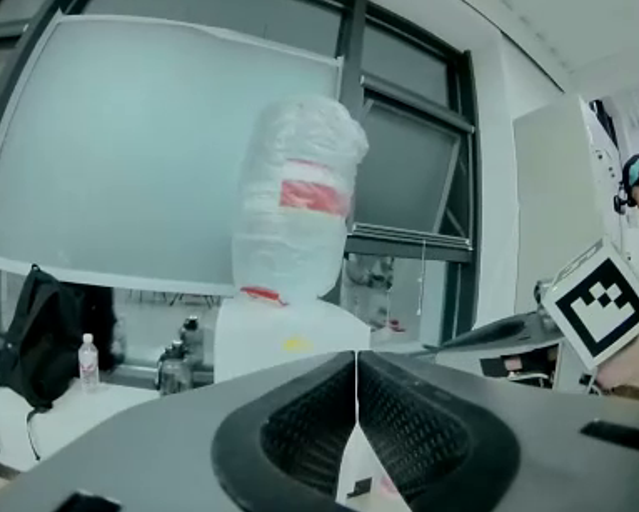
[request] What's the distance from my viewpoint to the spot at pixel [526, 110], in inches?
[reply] About 48.3 in
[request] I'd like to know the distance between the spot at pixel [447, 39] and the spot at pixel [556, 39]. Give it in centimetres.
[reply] About 117.2 cm
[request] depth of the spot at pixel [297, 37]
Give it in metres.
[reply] About 1.232 m
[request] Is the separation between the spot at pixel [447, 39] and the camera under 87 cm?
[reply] No
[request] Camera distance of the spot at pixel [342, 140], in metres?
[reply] About 0.542 m
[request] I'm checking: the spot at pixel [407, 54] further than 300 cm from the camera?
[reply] No
